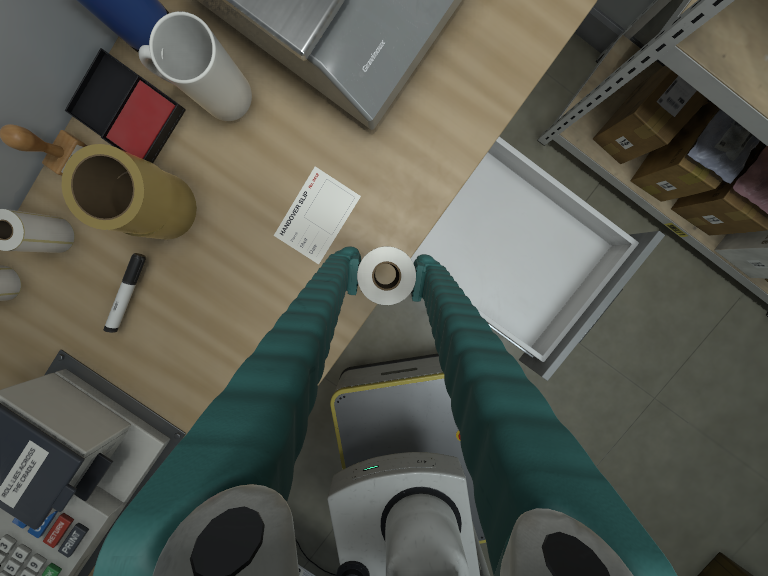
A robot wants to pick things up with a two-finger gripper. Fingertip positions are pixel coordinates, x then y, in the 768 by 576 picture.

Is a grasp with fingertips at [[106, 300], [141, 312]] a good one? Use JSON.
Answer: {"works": true}

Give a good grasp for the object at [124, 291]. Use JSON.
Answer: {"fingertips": [[114, 284], [145, 298]]}

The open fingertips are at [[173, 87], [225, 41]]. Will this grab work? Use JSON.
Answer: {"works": true}

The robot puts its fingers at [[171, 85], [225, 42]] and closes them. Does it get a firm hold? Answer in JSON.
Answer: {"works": true}

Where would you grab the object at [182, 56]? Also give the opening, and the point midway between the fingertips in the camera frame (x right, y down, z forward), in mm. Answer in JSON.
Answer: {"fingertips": [[176, 91], [223, 39]], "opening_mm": 90, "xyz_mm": [-239, -288, 352]}

